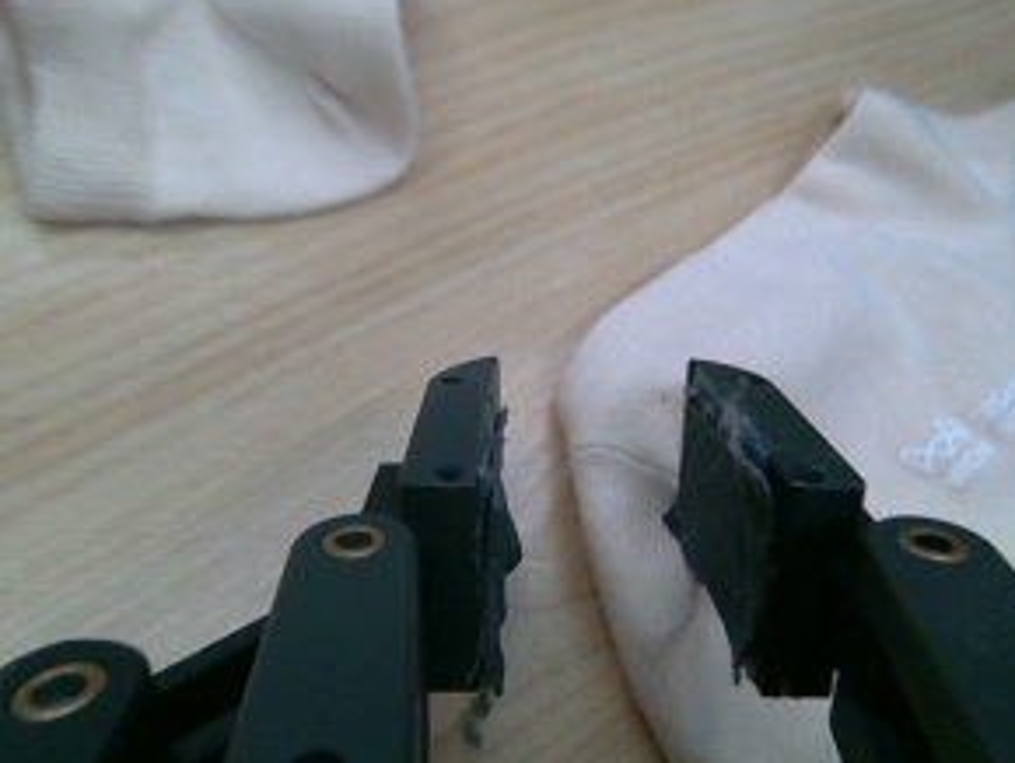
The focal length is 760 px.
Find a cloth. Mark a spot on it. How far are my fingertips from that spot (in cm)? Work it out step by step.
Where the fingertips would meet: pixel (583, 463), depth ≈ 11.4 cm
Cloth: pixel (215, 106), depth ≈ 14.0 cm
Forward = object depth - fingertip depth = 14.0 - 11.4 = 2.6 cm
Right of the fingertips ≈ -6.6 cm
Down from the fingertips ≈ -6.4 cm
Distance = √(forward² + right² + down²) = √(2.6² + (-6.6)² + (-6.4)²) = 9.6 cm
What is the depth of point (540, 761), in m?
0.098
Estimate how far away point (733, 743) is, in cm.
9.8
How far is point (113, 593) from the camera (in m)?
0.100
